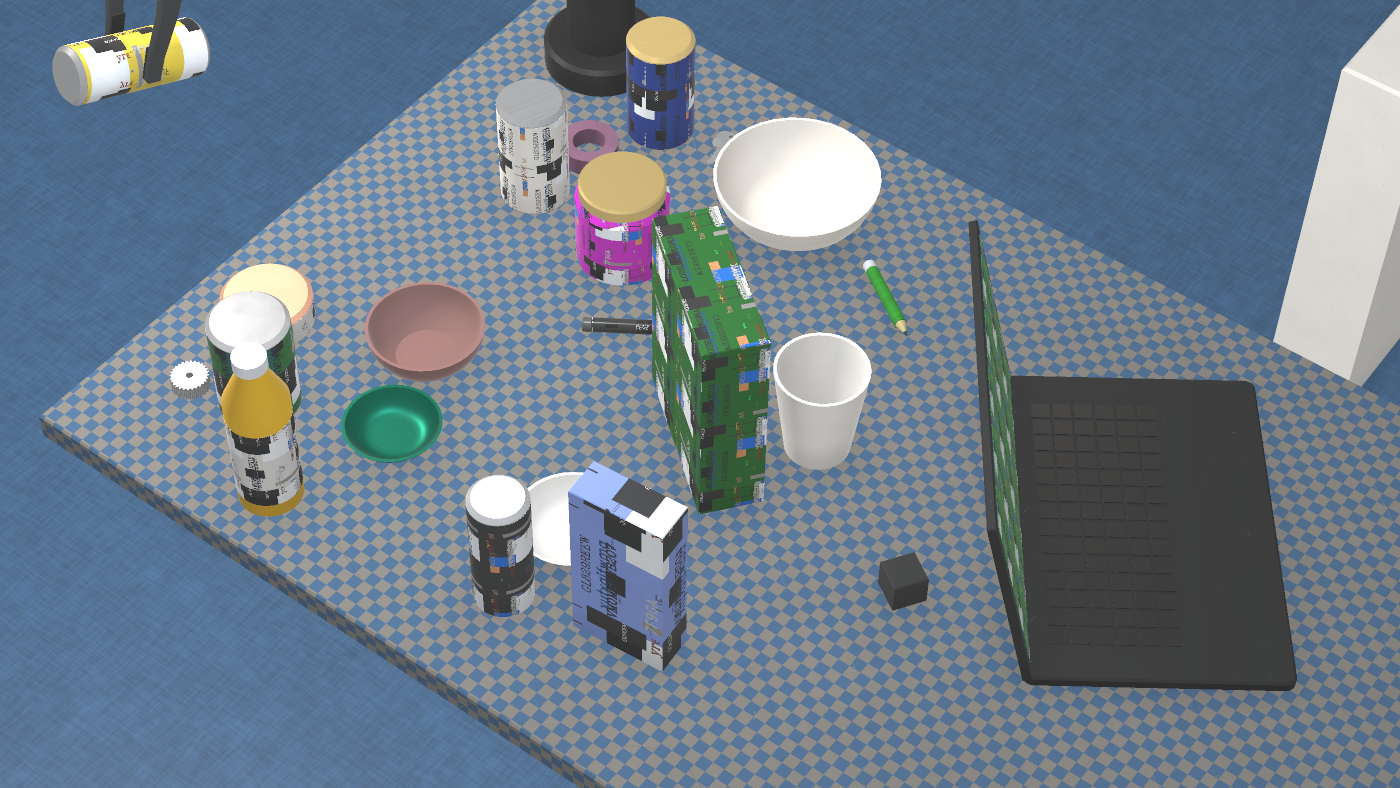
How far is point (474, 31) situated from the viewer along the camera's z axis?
13.860 feet

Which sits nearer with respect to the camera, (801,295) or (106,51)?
(106,51)

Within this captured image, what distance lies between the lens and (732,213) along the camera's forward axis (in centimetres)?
258.4

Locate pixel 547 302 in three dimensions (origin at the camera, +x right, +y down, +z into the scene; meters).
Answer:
(-0.142, -0.085, 2.585)

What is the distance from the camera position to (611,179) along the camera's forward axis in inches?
100.44

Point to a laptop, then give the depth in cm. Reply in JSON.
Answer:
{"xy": [1129, 524], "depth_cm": 240.6}

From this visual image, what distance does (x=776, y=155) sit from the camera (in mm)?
2680

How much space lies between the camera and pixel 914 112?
4.121 metres

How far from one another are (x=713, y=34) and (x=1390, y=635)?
2.099m

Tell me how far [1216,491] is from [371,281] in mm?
799

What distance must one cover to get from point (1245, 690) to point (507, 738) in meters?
0.613

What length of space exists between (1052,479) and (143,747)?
1.406 metres

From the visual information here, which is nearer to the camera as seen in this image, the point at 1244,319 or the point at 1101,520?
the point at 1101,520

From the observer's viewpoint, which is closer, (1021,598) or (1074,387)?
(1021,598)

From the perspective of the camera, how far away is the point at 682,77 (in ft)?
8.691

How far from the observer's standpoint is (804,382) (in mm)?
2460

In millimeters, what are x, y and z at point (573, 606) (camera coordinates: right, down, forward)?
(-105, 177, 2322)

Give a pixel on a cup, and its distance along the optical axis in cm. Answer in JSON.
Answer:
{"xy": [820, 397], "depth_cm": 247.5}

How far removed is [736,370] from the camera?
2.290 m
